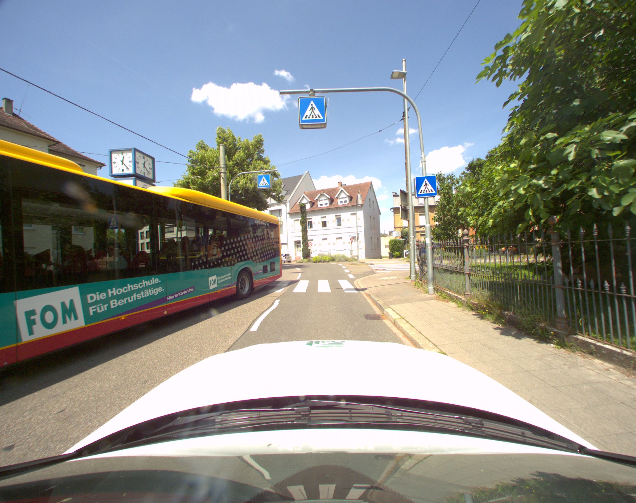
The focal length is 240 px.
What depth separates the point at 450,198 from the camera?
8.98m

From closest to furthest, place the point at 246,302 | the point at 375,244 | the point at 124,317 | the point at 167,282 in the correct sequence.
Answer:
the point at 124,317, the point at 167,282, the point at 246,302, the point at 375,244

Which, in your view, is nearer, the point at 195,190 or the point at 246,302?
the point at 195,190

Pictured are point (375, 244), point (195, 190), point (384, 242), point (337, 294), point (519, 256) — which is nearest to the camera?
point (195, 190)

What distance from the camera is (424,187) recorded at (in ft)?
21.9

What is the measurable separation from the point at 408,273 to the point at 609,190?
11066mm

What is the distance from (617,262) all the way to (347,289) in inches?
271

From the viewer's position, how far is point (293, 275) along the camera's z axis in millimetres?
15053

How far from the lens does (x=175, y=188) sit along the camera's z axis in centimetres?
546

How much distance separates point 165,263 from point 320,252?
1058 inches

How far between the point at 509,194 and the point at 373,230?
39.6m

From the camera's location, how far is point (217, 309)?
659cm

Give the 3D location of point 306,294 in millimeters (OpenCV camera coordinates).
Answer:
(-586, 1560, 8494)

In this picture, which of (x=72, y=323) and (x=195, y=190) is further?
(x=195, y=190)

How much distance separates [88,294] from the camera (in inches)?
142

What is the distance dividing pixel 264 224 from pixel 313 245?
30768 mm

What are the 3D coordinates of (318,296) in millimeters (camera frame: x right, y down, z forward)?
(-130, 1540, 8007)

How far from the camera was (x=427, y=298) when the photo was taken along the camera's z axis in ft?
21.1

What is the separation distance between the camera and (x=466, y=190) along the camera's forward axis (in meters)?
6.41

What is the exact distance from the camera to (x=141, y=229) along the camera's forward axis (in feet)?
22.8

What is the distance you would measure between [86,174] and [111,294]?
188 cm

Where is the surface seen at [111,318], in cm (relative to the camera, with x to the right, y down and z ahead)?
(-345, 110, 388)

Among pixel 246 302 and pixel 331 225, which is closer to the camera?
pixel 246 302
